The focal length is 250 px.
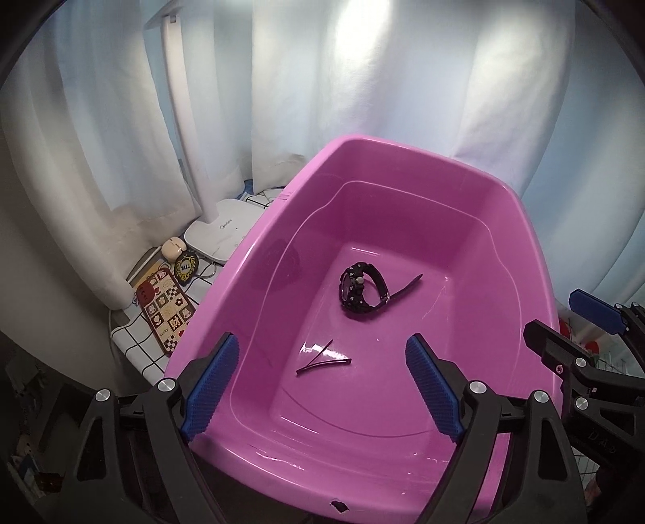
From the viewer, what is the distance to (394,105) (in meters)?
0.294

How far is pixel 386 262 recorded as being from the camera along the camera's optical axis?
40.0cm

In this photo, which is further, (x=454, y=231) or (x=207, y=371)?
(x=454, y=231)

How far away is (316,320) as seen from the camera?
0.336 metres

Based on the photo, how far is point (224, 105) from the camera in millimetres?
359

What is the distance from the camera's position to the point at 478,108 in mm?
209

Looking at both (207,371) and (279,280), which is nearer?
(207,371)

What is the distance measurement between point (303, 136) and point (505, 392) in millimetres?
492

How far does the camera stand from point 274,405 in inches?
10.30

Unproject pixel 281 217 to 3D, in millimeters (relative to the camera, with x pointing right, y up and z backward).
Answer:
(-33, 42, -194)

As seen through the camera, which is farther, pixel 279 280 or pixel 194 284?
pixel 194 284

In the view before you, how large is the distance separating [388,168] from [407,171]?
0.027m

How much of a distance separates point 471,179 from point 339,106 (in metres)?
0.196

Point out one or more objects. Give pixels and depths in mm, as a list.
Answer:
- patterned phone case (167,312): 326 mm
- small badge (186,266): 381 mm
- pink tub (258,258): 174 mm

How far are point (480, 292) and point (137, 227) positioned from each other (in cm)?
57.4

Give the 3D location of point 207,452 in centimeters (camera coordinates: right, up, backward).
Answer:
(-6.0, -9.5, -9.2)

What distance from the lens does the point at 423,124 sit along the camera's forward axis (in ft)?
1.005

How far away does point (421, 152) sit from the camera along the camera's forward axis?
27.5cm
